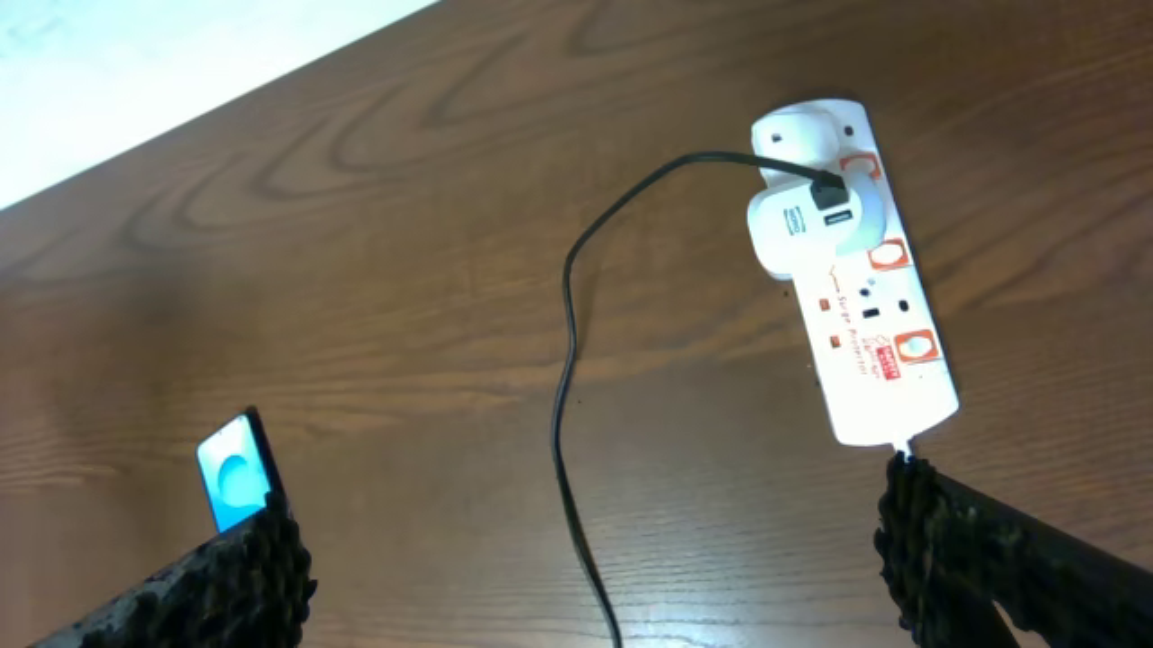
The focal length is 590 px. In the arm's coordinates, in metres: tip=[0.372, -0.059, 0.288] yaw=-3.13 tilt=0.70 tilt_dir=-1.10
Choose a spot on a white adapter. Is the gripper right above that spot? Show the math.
White adapter: at (800, 227)
Spot straight below the gripper: (737, 459)
Gap right in the picture ≈ 0.044 m
Gap up in the picture ≈ 0.126 m
Picture right, in the arm's axes = (cos(yaw), sin(yaw)) = (cos(-3.13), sin(-3.13)) = (-1.000, -0.012)
Picture up, in the arm's axes = (-sin(yaw), cos(yaw)) = (0.012, -1.000)
Move = gap right × picture right + gap up × picture up = 0.044 × (-1.000, -0.012) + 0.126 × (0.012, -1.000) = (-0.042, -0.127) m
Goal = tip + move = (0.372, -0.059) + (-0.042, -0.127) = (0.330, -0.186) m
Distance to move = √((-0.042)² + (-0.127)²) = 0.134 m
Lined up (within 0.02 m)? 0.134 ≥ 0.02, so no
